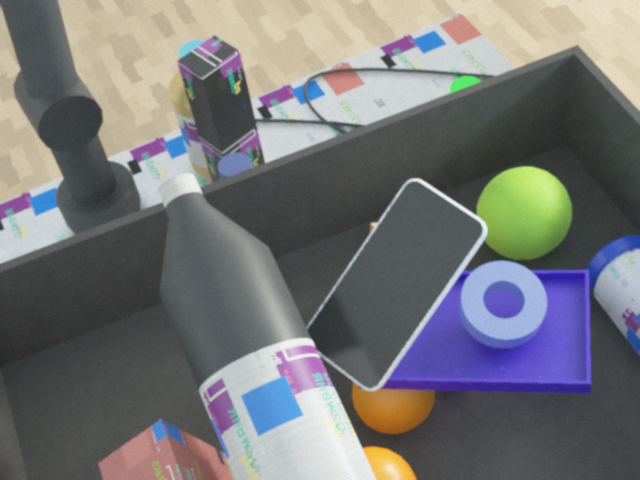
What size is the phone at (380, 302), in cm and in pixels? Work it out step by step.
Physical size ~ 15.4 cm
Edge pixels: (336, 367), (451, 201)
Apparent size = sqrt((451 - 336)**2 + (367 - 201)**2) = 202 px
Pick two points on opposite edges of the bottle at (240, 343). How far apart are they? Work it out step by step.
Physical size ~ 8.6 cm
Edge pixels: (189, 367), (300, 316)
Apparent size = sqrt((300 - 189)**2 + (367 - 316)**2) = 122 px
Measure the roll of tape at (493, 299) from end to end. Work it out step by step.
Physical size ~ 6.5 cm
Edge pixels: (463, 285), (540, 323)
Apparent size = sqrt((540 - 463)**2 + (323 - 285)**2) = 86 px
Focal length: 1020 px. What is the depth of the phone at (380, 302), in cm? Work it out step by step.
Distance = focal length * physical size / apparent size = 1020 * 15.4 / 202 = 77.8 cm
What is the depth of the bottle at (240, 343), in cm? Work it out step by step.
Distance = focal length * physical size / apparent size = 1020 * 8.6 / 122 = 71.9 cm
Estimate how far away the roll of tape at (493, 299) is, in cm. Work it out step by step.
Distance = focal length * physical size / apparent size = 1020 * 6.5 / 86 = 77.1 cm
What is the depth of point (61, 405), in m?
0.891
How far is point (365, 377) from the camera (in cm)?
77.1
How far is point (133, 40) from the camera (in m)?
2.450
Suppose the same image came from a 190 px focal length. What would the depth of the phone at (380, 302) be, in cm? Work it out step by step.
Distance = focal length * physical size / apparent size = 190 * 15.4 / 202 = 14.5 cm
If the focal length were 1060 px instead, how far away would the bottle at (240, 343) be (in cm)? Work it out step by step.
Distance = focal length * physical size / apparent size = 1060 * 8.6 / 122 = 74.7 cm
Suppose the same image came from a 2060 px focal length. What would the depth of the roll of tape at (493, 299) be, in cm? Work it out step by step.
Distance = focal length * physical size / apparent size = 2060 * 6.5 / 86 = 155.7 cm
